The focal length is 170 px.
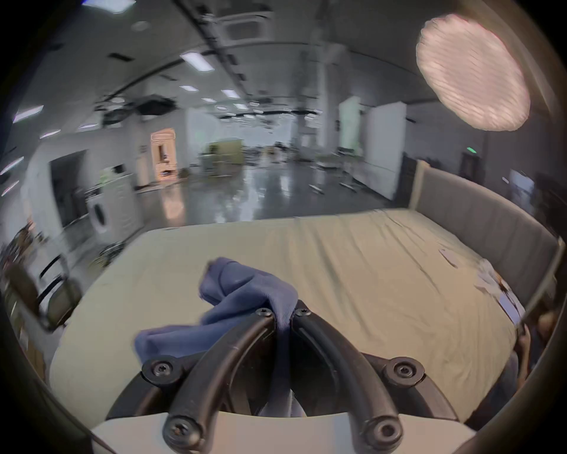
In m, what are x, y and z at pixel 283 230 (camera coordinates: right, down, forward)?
(0.001, 0.014, 0.869)

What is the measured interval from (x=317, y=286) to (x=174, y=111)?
301.72 inches

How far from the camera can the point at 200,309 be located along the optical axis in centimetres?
43.6

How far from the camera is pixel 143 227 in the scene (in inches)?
82.69

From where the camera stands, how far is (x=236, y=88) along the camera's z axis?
5155mm

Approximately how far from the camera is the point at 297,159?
261.71 inches

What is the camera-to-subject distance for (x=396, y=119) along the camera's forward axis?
1983 mm

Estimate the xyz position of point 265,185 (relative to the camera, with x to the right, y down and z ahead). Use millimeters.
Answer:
(-431, -1011, 3902)

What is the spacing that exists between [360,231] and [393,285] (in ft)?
1.25

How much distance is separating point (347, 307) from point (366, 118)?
13.166ft

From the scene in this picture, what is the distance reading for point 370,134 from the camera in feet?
9.67

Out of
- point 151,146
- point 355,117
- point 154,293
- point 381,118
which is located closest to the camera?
point 154,293

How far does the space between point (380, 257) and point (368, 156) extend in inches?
132.94

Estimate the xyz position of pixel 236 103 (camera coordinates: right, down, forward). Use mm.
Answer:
(-1951, -5079, 5505)

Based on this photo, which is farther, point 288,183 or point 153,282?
point 288,183

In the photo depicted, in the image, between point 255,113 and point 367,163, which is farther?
point 255,113

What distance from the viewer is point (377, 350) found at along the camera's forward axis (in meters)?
0.30

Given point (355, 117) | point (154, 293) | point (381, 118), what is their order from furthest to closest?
point (355, 117)
point (381, 118)
point (154, 293)

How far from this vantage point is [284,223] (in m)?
0.94

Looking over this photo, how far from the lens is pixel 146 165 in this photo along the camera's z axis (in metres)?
5.04

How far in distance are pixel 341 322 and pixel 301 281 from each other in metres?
0.19

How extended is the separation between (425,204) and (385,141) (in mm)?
2261
